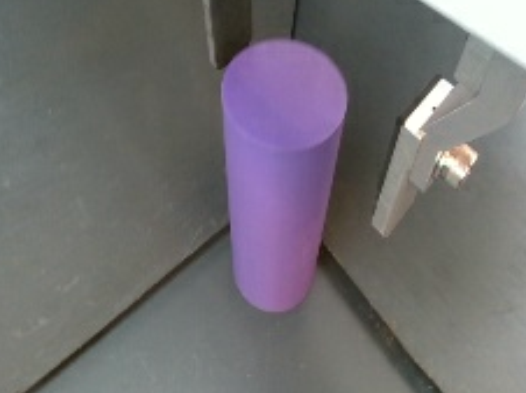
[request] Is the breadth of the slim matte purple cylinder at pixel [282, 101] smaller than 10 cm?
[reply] Yes
